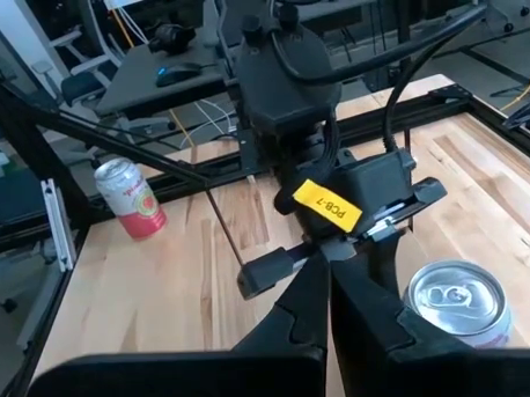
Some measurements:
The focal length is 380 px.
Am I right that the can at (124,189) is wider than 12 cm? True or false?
false

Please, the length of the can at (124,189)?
12.9 cm

